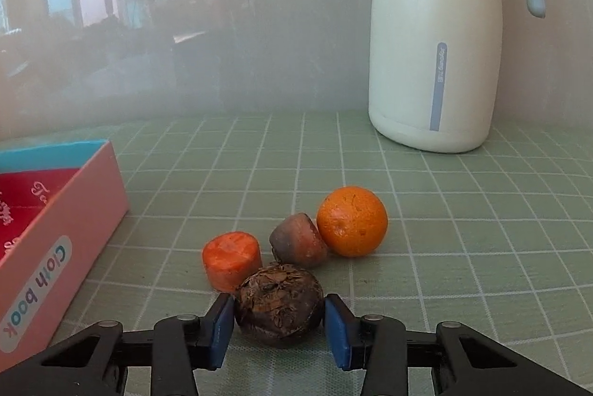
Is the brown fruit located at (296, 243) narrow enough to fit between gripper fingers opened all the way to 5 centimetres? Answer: Yes.
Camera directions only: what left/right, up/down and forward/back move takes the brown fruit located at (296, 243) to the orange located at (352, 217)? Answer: Right 2.9 centimetres, up 1.3 centimetres, forward 0.2 centimetres.
